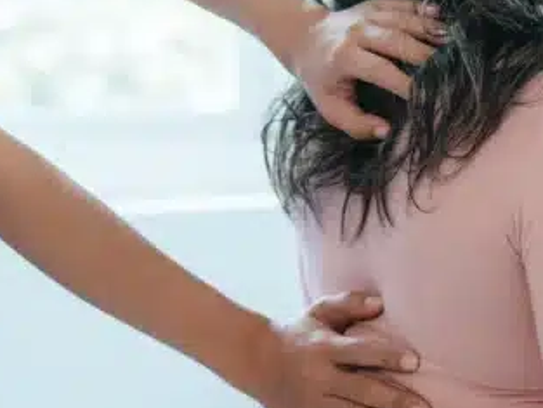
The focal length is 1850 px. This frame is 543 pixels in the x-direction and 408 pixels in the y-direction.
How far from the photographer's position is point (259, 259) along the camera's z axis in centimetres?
252

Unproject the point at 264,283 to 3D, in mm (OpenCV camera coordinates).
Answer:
(-9, 108, 2526)

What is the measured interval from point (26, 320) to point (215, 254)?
0.89 ft

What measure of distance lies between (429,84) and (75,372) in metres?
1.40

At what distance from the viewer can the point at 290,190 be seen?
1.23 metres

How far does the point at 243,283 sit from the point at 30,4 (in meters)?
0.53

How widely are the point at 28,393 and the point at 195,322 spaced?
1251 millimetres

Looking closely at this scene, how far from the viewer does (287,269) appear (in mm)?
2543

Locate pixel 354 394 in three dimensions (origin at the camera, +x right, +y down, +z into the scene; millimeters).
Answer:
(50, 114, 1107)

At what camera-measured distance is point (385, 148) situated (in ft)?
3.73

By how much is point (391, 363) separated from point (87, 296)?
0.22m

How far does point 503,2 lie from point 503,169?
12 centimetres

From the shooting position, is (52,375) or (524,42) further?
(52,375)

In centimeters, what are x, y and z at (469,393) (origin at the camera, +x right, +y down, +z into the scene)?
(12, 11, 110)

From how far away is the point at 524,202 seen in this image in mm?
1036

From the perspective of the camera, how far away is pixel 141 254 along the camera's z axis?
120 cm

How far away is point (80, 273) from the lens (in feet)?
3.95

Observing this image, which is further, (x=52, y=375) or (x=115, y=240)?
(x=52, y=375)

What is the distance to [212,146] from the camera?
8.98 feet

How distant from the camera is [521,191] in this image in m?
1.04
